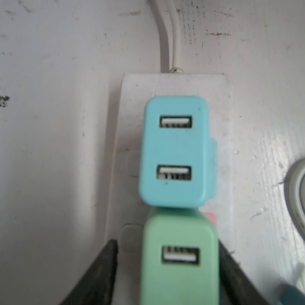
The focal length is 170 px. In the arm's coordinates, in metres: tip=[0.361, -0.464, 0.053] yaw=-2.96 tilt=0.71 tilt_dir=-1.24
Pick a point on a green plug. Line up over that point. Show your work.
Green plug: at (179, 277)
Spot straight below the gripper: (161, 248)
Offset right in the picture ≈ 0.011 m
Offset up in the picture ≈ 0.003 m
Picture right, in the arm's axes = (cos(yaw), sin(yaw)) = (cos(-2.96), sin(-2.96)) = (-0.984, -0.181)
Picture up, in the arm's axes = (-sin(yaw), cos(yaw)) = (0.181, -0.984)
Move = offset right × picture right + offset up × picture up = 0.011 × (-0.984, -0.181) + 0.003 × (0.181, -0.984) = (-0.010, -0.005) m
Goal = tip + move = (0.361, -0.464) + (-0.010, -0.005) = (0.351, -0.469) m
Distance to move = √((-0.010)² + (-0.005)²) = 0.011 m
Lined up before the move (within 0.02 m)? 0.011 < 0.02, so yes
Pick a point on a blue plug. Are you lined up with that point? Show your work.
Blue plug: at (174, 150)
Spot straight below the gripper: (161, 248)
Offset right in the picture ≈ 0.010 m
Offset up in the picture ≈ 0.042 m
Picture right, in the arm's axes = (cos(yaw), sin(yaw)) = (cos(-2.96), sin(-2.96)) = (-0.984, -0.181)
Picture up, in the arm's axes = (-sin(yaw), cos(yaw)) = (0.181, -0.984)
Move = offset right × picture right + offset up × picture up = 0.010 × (-0.984, -0.181) + 0.042 × (0.181, -0.984) = (-0.002, -0.043) m
Goal = tip + move = (0.361, -0.464) + (-0.002, -0.043) = (0.359, -0.507) m
Distance to move = √((-0.002)² + (-0.043)²) = 0.043 m
Lined up (within 0.02 m)? 0.043 ≥ 0.02, so no
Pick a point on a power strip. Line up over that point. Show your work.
Power strip: at (224, 110)
Spot straight below the gripper: (161, 248)
Offset right in the picture ≈ 0.041 m
Offset up in the picture ≈ 0.075 m
Picture right, in the arm's axes = (cos(yaw), sin(yaw)) = (cos(-2.96), sin(-2.96)) = (-0.984, -0.181)
Picture up, in the arm's axes = (-sin(yaw), cos(yaw)) = (0.181, -0.984)
Move = offset right × picture right + offset up × picture up = 0.041 × (-0.984, -0.181) + 0.075 × (0.181, -0.984) = (-0.027, -0.081) m
Goal = tip + move = (0.361, -0.464) + (-0.027, -0.081) = (0.334, -0.545) m
Distance to move = √((-0.027)² + (-0.081)²) = 0.085 m
Lined up before the move (within 0.02 m)? 0.085 ≥ 0.02, so no
